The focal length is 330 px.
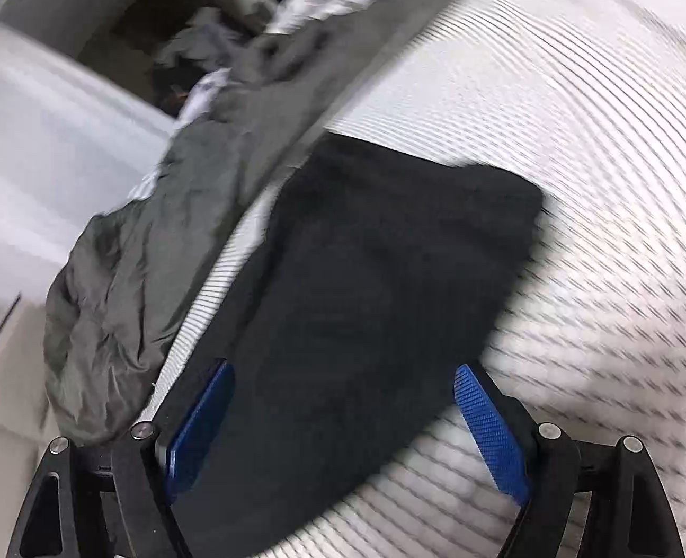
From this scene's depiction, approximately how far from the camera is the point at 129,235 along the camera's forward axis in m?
0.69

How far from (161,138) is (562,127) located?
177.8 cm

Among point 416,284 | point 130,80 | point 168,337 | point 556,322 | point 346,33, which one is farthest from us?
point 130,80

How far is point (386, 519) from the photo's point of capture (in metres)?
0.13

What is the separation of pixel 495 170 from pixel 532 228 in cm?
4.8

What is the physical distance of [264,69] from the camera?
0.55 metres

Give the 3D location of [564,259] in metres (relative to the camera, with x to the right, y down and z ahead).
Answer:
(0.106, -0.009, 0.130)

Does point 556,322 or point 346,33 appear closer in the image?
point 556,322

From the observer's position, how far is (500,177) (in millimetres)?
170

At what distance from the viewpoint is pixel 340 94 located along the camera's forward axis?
0.41 metres

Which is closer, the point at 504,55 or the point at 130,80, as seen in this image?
the point at 504,55

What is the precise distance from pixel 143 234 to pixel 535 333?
2.433 ft

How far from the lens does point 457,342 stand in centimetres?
15.3

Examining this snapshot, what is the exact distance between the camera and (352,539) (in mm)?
133

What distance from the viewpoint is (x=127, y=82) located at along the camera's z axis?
7.361ft

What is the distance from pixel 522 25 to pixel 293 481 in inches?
17.46

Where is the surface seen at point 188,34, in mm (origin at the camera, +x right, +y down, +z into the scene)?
(-1631, -2595, 2434)

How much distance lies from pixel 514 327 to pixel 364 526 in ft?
0.41

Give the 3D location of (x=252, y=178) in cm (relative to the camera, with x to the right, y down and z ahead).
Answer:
(-14.8, -16.6, 50.6)

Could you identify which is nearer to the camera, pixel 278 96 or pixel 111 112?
pixel 278 96

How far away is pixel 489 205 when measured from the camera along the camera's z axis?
16.7 cm

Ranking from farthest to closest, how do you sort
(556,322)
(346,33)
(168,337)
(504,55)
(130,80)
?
(130,80) → (168,337) → (346,33) → (504,55) → (556,322)

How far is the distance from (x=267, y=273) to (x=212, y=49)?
3.68 metres
